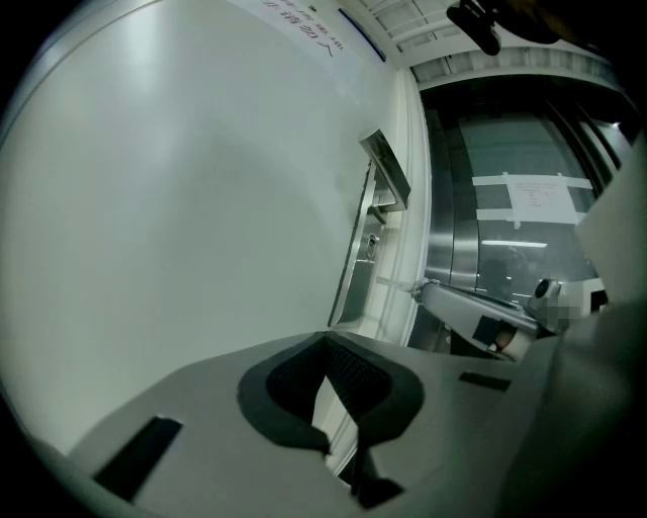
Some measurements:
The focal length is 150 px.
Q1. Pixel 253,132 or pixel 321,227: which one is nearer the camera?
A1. pixel 253,132

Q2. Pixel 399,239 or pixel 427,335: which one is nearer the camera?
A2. pixel 399,239

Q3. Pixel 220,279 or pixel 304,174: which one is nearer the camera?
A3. pixel 220,279

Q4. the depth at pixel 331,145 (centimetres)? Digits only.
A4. 17.7

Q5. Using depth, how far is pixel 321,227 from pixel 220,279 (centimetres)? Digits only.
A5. 12.0

